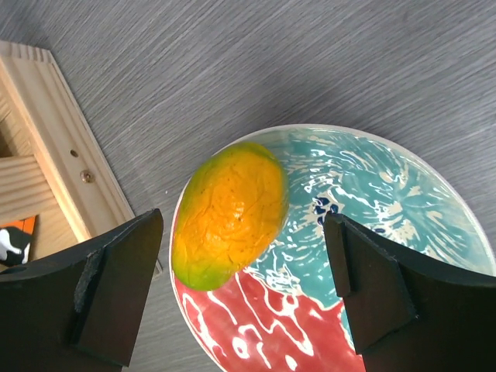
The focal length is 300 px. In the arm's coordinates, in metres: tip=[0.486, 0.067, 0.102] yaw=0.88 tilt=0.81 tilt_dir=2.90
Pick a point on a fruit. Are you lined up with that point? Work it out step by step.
Fruit: pixel (233, 208)
Where the gripper would land if lowered straight down: (249, 218)
Gap right in the picture ≈ -0.008 m
Gap up in the picture ≈ 0.005 m
Picture right, in the arm's axes = (cos(yaw), sin(yaw)) = (cos(0.88), sin(0.88)) = (0.637, 0.771)
Picture up, in the arm's axes = (-sin(yaw), cos(yaw)) = (-0.771, 0.637)
Move = gap right × picture right + gap up × picture up = -0.008 × (0.637, 0.771) + 0.005 × (-0.771, 0.637) = (-0.009, -0.003) m
Goal = tip + move = (0.486, 0.067) + (-0.009, -0.003) = (0.477, 0.064) m
Length of the move = √((-0.009)² + (-0.003)²) = 0.009 m
Lined up (within 0.02 m)? 0.009 < 0.02, so yes
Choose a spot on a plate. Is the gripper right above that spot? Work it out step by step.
Plate: pixel (276, 318)
Where the gripper would land if lowered straight down: (249, 218)
Gap right in the picture ≈ -0.006 m (measured in the arm's xy plane; from this camera angle, the point appears right of the landing spot)
Gap up in the picture ≈ -0.096 m
Picture right, in the arm's axes = (cos(yaw), sin(yaw)) = (cos(0.88), sin(0.88)) = (0.637, 0.771)
Picture up, in the arm's axes = (-sin(yaw), cos(yaw)) = (-0.771, 0.637)
Move = gap right × picture right + gap up × picture up = -0.006 × (0.637, 0.771) + (-0.096) × (-0.771, 0.637) = (0.070, -0.066) m
Goal = tip + move = (0.486, 0.067) + (0.070, -0.066) = (0.556, 0.001) m
Length of the move = √(0.070² + (-0.066)²) = 0.096 m
Lined up (within 0.02 m)? 0.096 ≥ 0.02, so no
